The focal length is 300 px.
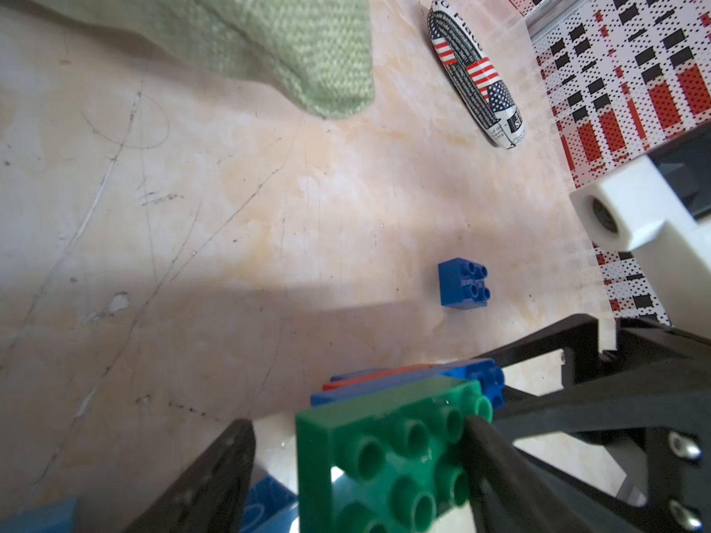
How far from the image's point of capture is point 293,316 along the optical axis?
153 mm

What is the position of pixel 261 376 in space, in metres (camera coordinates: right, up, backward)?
(-0.043, -0.047, -0.138)

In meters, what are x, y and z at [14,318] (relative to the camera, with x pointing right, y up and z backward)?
(-0.110, -0.016, -0.097)

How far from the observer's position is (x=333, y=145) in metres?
0.19

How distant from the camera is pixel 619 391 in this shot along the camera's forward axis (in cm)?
10.4

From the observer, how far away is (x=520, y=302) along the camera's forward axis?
11.79 inches

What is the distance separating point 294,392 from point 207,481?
0.253ft

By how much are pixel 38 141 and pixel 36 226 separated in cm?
3.1

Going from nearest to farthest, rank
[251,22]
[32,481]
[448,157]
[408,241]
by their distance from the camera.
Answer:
[251,22]
[32,481]
[408,241]
[448,157]

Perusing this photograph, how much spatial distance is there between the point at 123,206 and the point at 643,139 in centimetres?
70.1

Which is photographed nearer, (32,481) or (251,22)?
(251,22)

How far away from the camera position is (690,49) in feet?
1.47

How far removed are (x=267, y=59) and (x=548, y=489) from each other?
4.37 inches

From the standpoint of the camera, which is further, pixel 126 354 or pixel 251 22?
pixel 126 354

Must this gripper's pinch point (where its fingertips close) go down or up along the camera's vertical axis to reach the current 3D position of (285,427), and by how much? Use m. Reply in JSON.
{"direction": "down", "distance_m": 0.021}

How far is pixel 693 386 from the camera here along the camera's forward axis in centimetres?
9.4

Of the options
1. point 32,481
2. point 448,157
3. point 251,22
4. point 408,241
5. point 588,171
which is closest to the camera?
point 251,22

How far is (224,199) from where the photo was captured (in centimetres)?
14.5

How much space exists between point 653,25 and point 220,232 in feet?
2.38

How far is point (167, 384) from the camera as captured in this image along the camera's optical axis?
117mm

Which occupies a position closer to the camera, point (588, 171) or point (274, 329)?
point (274, 329)

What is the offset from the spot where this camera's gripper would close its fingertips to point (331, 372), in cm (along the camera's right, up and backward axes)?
(-1.3, -0.3, -6.4)

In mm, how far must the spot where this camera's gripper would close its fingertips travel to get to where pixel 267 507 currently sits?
51

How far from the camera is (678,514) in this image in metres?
0.10

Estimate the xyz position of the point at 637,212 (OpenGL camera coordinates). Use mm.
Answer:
(113, 20, -119)

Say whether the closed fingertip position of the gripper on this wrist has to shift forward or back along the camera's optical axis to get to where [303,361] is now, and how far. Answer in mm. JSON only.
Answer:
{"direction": "forward", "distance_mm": 56}

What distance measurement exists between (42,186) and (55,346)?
5.4 centimetres
